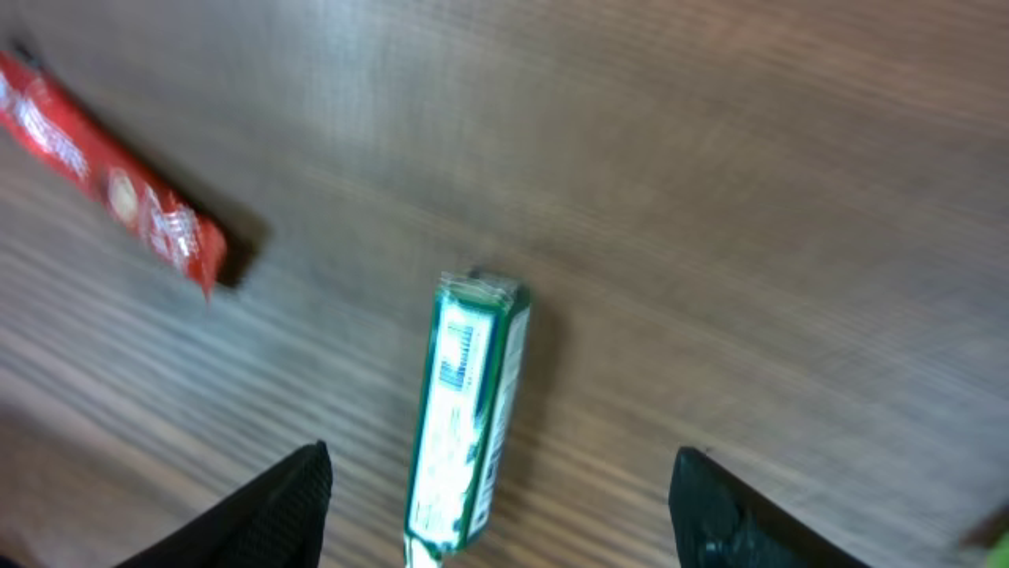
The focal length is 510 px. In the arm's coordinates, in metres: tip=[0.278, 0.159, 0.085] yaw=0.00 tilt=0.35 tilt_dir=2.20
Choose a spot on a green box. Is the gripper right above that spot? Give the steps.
Green box: at (481, 300)
Where the gripper would land: (556, 341)
Gap right in the picture ≈ -0.020 m
Gap up in the picture ≈ 0.020 m
Picture right, in the arm's axes = (cos(yaw), sin(yaw)) = (cos(0.00), sin(0.00)) = (1.000, 0.000)
Picture up, in the arm's axes = (-sin(yaw), cos(yaw)) = (0.000, 1.000)
Move = gap right * picture right + gap up * picture up = -0.020 * (1.000, 0.000) + 0.020 * (0.000, 1.000) = (-0.020, 0.020) m
Target = tip + move = (0.278, 0.159) + (-0.020, 0.020) = (0.258, 0.179) m
Distance to move = sqrt((-0.020)^2 + 0.020^2) = 0.028 m
Lined up (within 0.02 m)? 0.028 >= 0.02, so no
